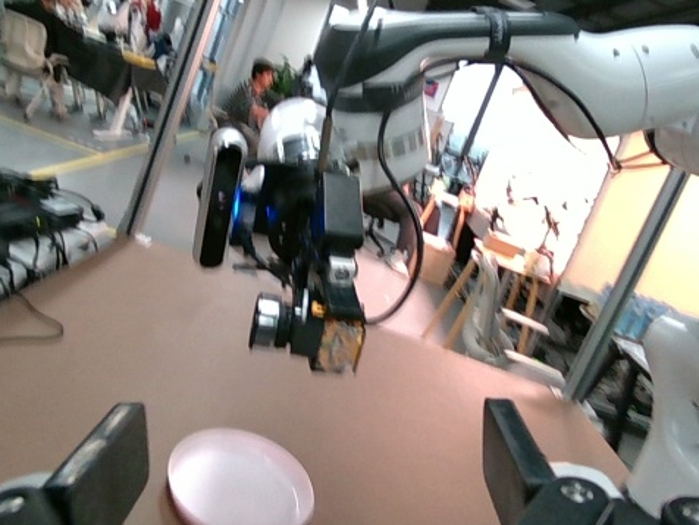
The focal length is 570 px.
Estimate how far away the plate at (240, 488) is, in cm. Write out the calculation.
Physical size ≈ 17.8 cm
Opposite edges: (169, 484), (310, 484)
Size in the image = 310 - 169 = 141 px
Distance = focal length * physical size / size in the image = 570 * 17.8 / 141 = 72.0 cm
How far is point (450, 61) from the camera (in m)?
0.54
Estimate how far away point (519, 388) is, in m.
1.39
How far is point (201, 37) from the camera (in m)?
1.32
